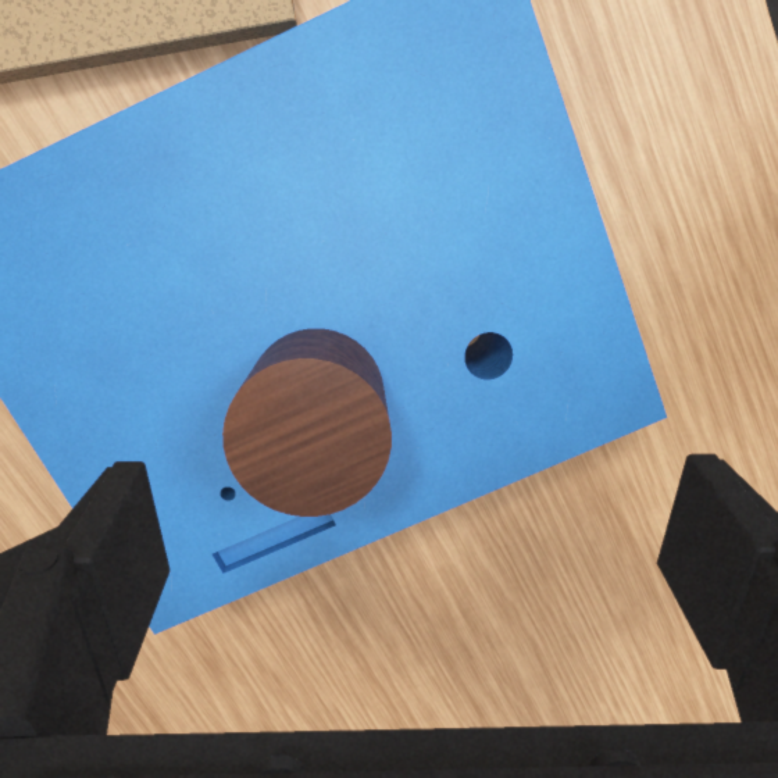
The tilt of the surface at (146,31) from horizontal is 0°.
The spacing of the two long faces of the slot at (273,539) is 1 cm.
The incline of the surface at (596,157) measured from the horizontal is 0°.
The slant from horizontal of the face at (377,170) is 0°.
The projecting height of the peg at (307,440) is 4 cm.
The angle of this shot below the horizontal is 74°.
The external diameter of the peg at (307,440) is 4 cm.
